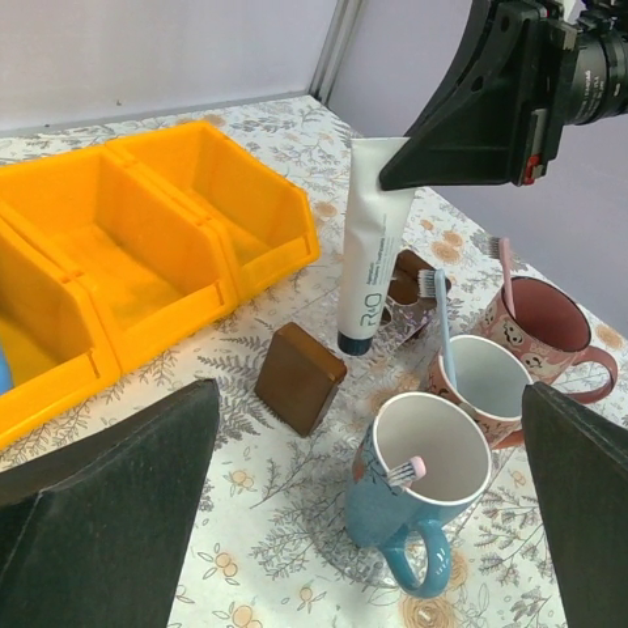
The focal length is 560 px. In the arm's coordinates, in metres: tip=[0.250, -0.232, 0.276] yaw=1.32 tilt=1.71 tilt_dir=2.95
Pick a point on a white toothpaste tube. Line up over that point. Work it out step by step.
White toothpaste tube: at (378, 208)
Spot straight below the gripper: below the picture
Error right in the picture ~ 0.026 m
Error up in the picture ~ 0.214 m
Picture right, in the arm's axes = (cos(yaw), sin(yaw)) = (cos(1.32), sin(1.32)) = (0.248, 0.969)
Picture up, in the arm's axes = (-sin(yaw), cos(yaw)) = (-0.969, 0.248)
Move = error right * picture right + error up * picture up = 0.026 * (0.248, 0.969) + 0.214 * (-0.969, 0.248) = (-0.201, 0.078) m
Target = tip + move = (0.250, -0.232) + (-0.201, 0.078) = (0.049, -0.154) m
Length of the move = sqrt((-0.201)**2 + 0.078**2) = 0.216 m
Already lined up (within 0.02 m)? 0.216 >= 0.02, so no
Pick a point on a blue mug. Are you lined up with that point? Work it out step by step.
Blue mug: at (420, 425)
Spot straight below the gripper: below the picture
Error right in the picture ~ 0.099 m
Error up in the picture ~ 0.146 m
Picture right, in the arm's axes = (cos(yaw), sin(yaw)) = (cos(1.32), sin(1.32)) = (0.248, 0.969)
Picture up, in the arm's axes = (-sin(yaw), cos(yaw)) = (-0.969, 0.248)
Move = error right * picture right + error up * picture up = 0.099 * (0.248, 0.969) + 0.146 * (-0.969, 0.248) = (-0.117, 0.132) m
Target = tip + move = (0.250, -0.232) + (-0.117, 0.132) = (0.133, -0.100) m
Length of the move = sqrt((-0.117)**2 + 0.132**2) = 0.176 m
Lined up (within 0.02 m)? 0.176 >= 0.02, so no
